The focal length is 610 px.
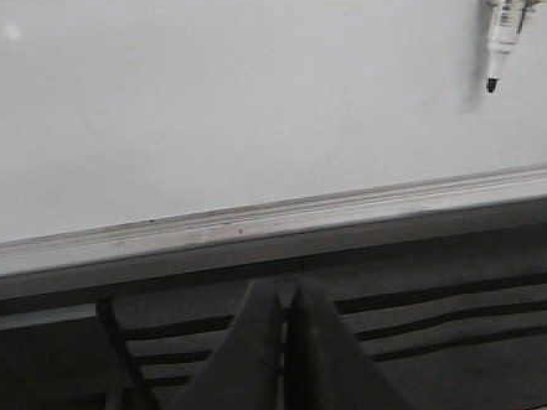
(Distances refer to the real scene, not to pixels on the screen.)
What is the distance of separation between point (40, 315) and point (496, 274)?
1.075 feet

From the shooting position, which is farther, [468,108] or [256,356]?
[468,108]

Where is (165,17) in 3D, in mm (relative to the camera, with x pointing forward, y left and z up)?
(306, 55, 95)

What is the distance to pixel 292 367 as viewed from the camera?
0.10 m

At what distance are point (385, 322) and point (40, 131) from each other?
0.29 m

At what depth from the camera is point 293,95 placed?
0.32 meters

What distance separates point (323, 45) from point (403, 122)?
0.06 meters

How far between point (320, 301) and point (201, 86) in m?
0.23

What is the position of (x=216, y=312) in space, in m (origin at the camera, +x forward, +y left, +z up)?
(0.457, 0.042, -0.078)

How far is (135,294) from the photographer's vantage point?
0.44 m

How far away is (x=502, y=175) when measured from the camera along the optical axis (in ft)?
1.10

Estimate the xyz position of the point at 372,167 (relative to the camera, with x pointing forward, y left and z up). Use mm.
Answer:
(333, -54, 20)

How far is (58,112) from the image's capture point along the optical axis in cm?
32.0

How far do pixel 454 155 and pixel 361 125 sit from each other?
5.4cm

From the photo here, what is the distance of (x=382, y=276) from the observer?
1.452 ft

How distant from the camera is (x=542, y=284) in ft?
1.51

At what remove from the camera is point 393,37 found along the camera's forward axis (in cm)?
31.0

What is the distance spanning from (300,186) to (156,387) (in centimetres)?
27.6

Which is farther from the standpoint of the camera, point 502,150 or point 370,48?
point 502,150

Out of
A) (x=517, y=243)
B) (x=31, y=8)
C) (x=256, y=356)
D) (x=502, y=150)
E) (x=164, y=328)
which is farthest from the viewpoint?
(x=164, y=328)

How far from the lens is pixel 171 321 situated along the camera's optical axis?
46.1cm

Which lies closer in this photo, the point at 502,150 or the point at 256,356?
the point at 256,356

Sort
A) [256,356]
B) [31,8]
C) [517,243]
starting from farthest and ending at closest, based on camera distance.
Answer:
[517,243] > [31,8] > [256,356]
